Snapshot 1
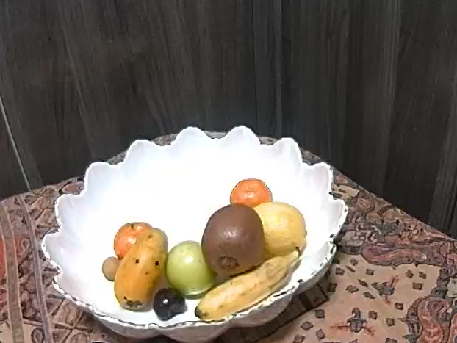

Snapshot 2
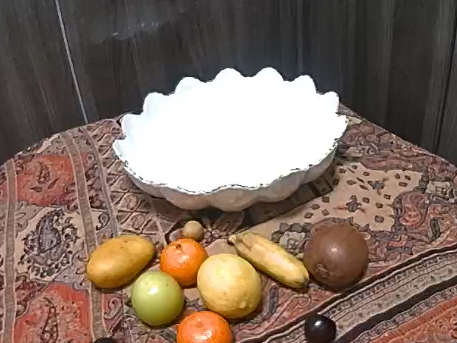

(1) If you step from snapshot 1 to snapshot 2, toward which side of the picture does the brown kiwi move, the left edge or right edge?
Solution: Right edge
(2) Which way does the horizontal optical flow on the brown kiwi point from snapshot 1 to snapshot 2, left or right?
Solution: Right
